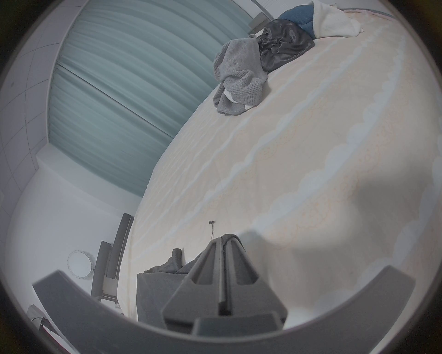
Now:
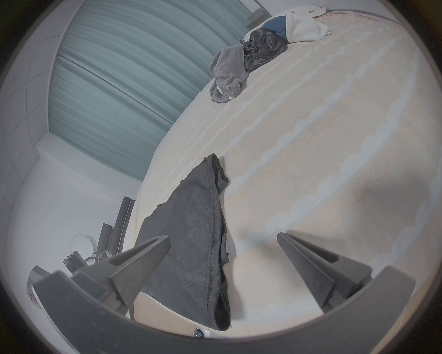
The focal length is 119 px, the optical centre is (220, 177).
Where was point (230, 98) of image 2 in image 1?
[247, 108]
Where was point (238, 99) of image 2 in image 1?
[263, 109]
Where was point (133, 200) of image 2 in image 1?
[132, 217]
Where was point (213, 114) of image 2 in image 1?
[221, 131]
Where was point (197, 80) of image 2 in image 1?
[198, 91]
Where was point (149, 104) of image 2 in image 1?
[148, 117]
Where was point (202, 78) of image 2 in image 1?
[204, 89]
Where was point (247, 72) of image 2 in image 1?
[266, 73]
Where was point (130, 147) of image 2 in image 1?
[130, 162]
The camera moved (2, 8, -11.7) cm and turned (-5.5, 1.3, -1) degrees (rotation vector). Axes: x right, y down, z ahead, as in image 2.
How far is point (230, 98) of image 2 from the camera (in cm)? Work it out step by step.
Same point in image 1: (247, 108)
Lens distortion: too large to triangulate
Estimated depth ~ 31.0 cm
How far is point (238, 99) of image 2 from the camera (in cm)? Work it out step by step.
Same point in image 1: (263, 109)
Lens distortion: too large to triangulate
Estimated depth ~ 27.7 cm
